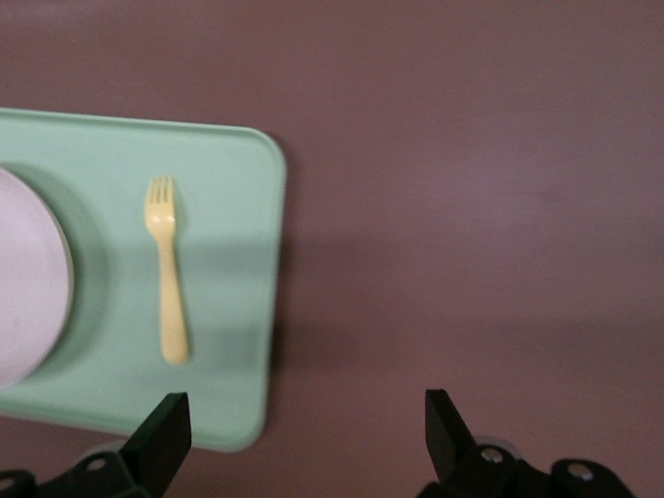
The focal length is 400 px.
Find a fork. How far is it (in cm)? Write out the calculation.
Position in the image: (167, 270)
Edges: (157, 177), (174, 364)
Apparent span = √((174 - 157)² + (364 - 177)²) = 188 px
Physical span ≈ 15.0 cm
Distance from the camera = focal length × physical span / apparent span = 400 × 15.0 / 188 = 31.9 cm
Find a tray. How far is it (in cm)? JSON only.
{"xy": [239, 208], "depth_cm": 31.3}
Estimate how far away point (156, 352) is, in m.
0.329
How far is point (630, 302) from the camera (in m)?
0.284
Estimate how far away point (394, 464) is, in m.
0.309
